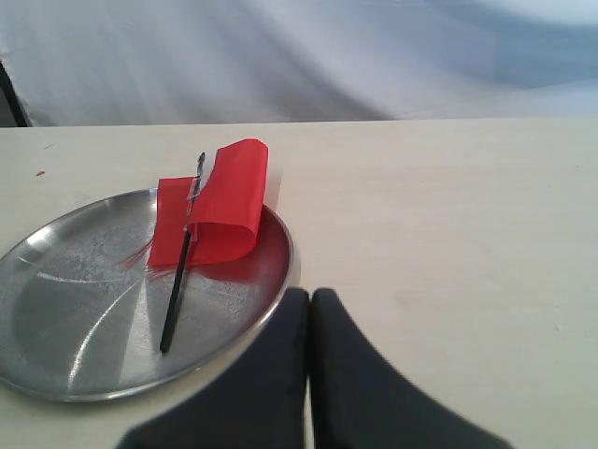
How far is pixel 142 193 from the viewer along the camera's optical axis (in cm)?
46.9

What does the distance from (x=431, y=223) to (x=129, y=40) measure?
551mm

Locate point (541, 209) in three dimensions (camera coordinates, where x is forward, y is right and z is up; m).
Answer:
(0.442, 0.232, -0.003)

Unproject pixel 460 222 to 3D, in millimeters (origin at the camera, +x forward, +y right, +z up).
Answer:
(433, 152, -15)

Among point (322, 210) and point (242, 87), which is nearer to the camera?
point (322, 210)

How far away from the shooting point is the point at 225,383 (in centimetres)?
7.2

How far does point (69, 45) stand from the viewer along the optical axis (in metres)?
0.726

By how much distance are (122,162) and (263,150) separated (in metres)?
0.209

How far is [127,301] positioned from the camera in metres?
0.370

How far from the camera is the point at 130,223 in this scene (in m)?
0.451

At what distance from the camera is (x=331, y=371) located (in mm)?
77

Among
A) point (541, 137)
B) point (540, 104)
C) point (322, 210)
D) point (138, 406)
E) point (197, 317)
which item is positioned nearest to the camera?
point (138, 406)

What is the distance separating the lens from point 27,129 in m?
0.677

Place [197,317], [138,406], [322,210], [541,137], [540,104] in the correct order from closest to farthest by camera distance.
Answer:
[138,406]
[197,317]
[322,210]
[541,137]
[540,104]

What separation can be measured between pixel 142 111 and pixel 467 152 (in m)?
0.543

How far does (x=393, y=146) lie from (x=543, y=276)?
0.251 m

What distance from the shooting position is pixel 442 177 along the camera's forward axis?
1.644 feet

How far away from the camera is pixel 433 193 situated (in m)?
0.478

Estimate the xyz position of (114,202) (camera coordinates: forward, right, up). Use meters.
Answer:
(0.460, -0.182, 0.003)

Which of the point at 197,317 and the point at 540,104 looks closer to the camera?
the point at 197,317

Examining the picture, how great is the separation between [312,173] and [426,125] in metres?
0.187

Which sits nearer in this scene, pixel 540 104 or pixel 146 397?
pixel 146 397

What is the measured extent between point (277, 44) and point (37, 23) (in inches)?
14.35
